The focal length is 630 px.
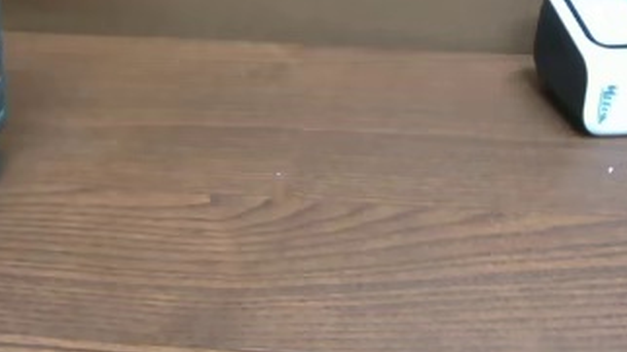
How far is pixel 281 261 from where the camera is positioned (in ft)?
1.185

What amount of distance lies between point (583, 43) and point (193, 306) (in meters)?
0.341

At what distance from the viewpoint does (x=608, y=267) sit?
36.5cm

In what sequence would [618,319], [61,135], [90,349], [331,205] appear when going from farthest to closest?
[61,135] > [331,205] > [618,319] > [90,349]

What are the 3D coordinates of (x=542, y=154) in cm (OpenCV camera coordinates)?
(16.7, -1.6, 46.4)

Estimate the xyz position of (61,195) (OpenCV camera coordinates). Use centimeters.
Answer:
(-16.2, 1.2, 40.6)

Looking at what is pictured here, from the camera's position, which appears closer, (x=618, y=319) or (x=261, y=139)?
(x=618, y=319)

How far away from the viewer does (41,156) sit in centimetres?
44.1

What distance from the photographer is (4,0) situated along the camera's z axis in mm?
640

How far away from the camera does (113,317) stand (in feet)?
1.060

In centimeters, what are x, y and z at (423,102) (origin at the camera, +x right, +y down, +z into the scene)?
(9.1, -6.2, 52.5)

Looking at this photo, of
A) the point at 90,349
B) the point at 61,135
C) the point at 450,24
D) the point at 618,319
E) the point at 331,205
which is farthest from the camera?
the point at 450,24

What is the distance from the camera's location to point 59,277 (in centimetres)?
34.5

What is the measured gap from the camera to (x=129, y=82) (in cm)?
54.1

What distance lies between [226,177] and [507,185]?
0.189m

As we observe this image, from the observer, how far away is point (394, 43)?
2.063 ft

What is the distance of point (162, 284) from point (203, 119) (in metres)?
0.179

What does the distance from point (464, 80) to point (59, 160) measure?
342 millimetres

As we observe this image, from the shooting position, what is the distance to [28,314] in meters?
0.323

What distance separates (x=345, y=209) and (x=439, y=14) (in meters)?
0.289

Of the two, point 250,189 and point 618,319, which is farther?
point 250,189

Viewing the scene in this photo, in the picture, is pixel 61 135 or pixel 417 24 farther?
pixel 417 24

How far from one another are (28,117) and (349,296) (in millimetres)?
300
